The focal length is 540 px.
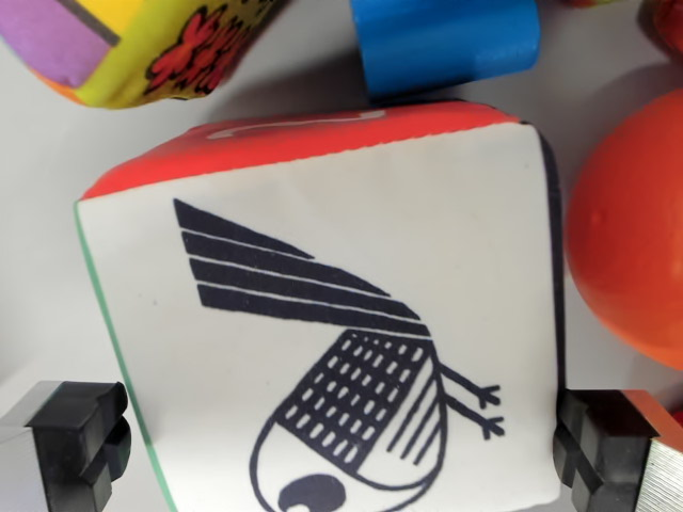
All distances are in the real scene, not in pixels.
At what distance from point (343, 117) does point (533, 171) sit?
0.048 meters

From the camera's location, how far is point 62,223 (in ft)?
0.558

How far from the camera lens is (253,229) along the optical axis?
0.090 meters

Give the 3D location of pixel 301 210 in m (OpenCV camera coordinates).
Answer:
(-0.008, -0.008, 0.089)

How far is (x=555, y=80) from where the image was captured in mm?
157

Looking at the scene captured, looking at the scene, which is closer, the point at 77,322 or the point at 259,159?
the point at 259,159

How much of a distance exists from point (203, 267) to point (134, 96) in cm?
3.1

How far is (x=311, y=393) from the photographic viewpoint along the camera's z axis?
0.323ft

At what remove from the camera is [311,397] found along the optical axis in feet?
0.323

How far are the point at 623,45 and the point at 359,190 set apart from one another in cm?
11.3

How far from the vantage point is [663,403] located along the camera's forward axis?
18.7 centimetres

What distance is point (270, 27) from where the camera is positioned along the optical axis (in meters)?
0.153

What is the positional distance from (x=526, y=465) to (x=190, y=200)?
0.078 m

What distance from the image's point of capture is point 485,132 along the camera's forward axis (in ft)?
0.281

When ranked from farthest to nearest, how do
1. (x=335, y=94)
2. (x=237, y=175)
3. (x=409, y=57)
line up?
(x=335, y=94)
(x=409, y=57)
(x=237, y=175)

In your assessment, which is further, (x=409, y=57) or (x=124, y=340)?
(x=409, y=57)

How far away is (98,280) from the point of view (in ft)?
0.301

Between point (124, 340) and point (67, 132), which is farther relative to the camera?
point (67, 132)

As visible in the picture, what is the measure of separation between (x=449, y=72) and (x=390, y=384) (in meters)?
0.075

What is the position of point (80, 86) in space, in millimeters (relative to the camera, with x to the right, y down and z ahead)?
(-40, -26, 82)

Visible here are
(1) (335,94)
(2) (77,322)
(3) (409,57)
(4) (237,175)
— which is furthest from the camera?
(2) (77,322)

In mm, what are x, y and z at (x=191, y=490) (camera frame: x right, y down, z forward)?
(-30, 45, 105)

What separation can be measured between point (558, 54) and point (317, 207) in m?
0.105
